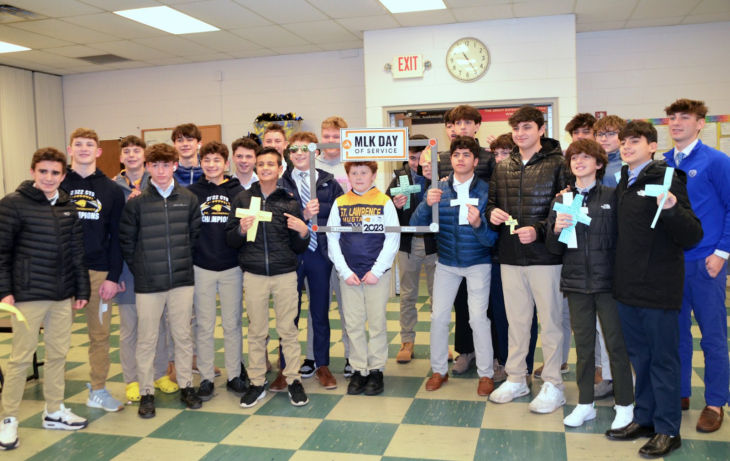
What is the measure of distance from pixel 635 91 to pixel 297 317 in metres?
5.81

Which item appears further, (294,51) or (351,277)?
(294,51)

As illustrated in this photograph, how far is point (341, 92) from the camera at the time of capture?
8414mm

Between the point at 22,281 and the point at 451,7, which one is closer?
the point at 22,281

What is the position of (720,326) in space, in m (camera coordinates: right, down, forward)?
(1.98, 0.53, 3.16)

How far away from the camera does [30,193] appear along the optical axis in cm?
334

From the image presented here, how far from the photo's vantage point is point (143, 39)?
735 cm

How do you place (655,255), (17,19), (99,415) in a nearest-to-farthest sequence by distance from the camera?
(655,255) < (99,415) < (17,19)

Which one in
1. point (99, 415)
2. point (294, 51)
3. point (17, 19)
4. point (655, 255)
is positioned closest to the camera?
point (655, 255)

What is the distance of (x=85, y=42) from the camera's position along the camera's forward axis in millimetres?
7445

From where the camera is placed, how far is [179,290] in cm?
372

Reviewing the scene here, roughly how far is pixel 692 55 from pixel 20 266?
7.78 m

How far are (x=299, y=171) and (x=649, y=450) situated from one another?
2.82 metres

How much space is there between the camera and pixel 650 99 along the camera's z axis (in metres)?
7.42

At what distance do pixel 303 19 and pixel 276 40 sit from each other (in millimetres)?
1050

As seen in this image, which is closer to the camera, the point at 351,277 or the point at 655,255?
the point at 655,255

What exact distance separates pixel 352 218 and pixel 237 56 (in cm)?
568

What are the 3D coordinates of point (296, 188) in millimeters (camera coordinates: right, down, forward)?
(-508, -312, 4191)

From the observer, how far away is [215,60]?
8703 mm

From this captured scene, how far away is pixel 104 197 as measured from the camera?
12.4 ft

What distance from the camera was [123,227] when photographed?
364 cm

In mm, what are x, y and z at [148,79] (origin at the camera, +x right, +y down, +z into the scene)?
(-3483, -2433, 9117)

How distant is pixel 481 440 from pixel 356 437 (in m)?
0.69
